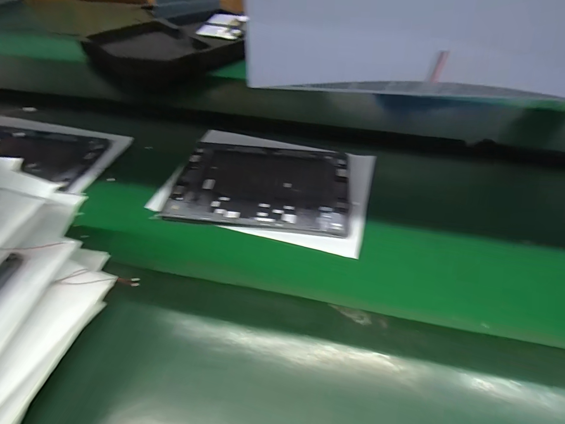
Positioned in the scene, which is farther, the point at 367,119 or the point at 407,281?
the point at 367,119

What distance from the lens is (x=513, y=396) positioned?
0.274 meters

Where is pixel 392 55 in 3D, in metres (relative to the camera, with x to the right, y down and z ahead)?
(0.184, -0.263, 0.527)

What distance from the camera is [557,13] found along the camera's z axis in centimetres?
42.8

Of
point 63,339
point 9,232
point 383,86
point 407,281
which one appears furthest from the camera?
point 407,281

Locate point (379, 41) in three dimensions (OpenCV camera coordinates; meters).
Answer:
(0.160, -0.281, 0.516)

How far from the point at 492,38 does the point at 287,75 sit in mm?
317

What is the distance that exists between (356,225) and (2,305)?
1.203ft

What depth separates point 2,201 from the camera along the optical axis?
9.39 inches

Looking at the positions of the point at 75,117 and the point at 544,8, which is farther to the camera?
the point at 75,117

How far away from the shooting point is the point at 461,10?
48.1 cm

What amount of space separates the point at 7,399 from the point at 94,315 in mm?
83

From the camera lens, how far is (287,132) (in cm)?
102.5

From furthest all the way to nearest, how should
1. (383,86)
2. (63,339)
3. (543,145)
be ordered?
(543,145) → (383,86) → (63,339)

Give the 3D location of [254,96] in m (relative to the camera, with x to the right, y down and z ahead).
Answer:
(-0.082, -0.333, 0.904)

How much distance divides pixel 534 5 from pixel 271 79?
15.10 inches

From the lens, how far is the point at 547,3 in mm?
431

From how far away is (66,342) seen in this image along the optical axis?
28.1cm

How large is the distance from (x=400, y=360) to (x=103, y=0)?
1.559m

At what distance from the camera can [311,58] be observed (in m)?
0.502

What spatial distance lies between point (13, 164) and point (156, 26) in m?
0.702

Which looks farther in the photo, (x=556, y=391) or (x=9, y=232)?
(x=556, y=391)

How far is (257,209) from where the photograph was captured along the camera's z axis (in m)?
0.434
